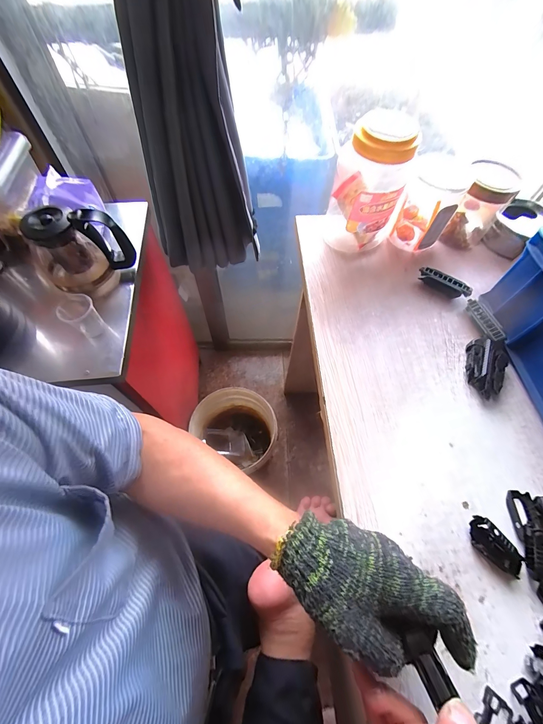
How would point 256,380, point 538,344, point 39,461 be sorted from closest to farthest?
point 39,461 → point 538,344 → point 256,380

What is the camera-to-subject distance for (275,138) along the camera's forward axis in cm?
88.6

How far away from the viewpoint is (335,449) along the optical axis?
1.129 ft

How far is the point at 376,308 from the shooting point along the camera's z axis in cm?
44.1

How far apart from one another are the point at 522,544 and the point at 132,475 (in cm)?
41.4

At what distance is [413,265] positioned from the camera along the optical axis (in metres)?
0.49

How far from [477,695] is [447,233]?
1.901 ft

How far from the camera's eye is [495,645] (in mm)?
267

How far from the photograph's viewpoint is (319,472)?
103.3cm

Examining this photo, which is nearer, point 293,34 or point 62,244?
point 62,244

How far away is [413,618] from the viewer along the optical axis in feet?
0.70

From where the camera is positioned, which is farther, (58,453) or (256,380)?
(256,380)

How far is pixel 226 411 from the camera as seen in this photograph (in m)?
1.07

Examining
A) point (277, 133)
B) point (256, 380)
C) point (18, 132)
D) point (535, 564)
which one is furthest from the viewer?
point (256, 380)

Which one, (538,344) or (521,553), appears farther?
(538,344)

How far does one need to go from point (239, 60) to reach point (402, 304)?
0.60 metres

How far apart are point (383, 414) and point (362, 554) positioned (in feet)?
0.56

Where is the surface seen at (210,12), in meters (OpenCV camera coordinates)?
(-0.061, -0.348, 0.288)

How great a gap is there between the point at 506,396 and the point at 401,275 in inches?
9.02

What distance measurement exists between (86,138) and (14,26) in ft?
0.59

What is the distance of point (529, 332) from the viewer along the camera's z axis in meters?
0.38

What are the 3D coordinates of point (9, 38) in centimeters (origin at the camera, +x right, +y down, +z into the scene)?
(-48.5, -59.9, 53.7)

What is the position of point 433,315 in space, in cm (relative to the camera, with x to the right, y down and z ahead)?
(24.5, -7.0, 43.9)
